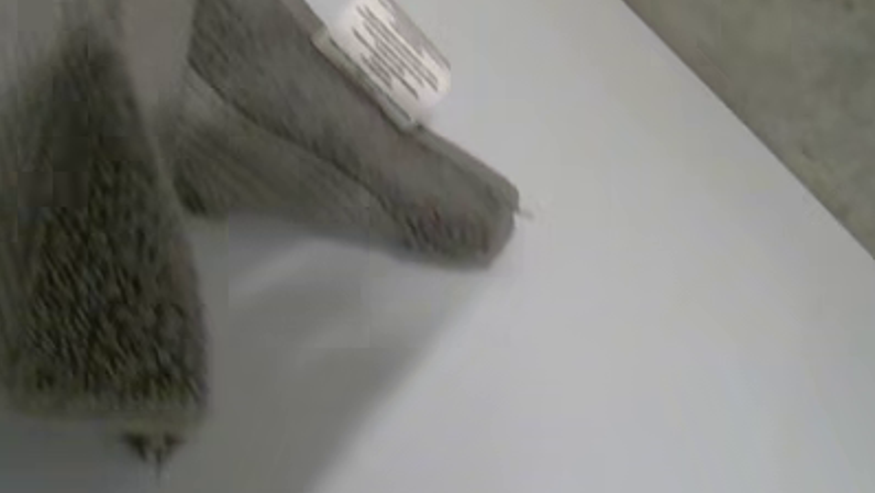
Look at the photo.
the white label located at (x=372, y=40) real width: 2.8 centimetres.
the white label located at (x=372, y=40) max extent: 4.6 centimetres.
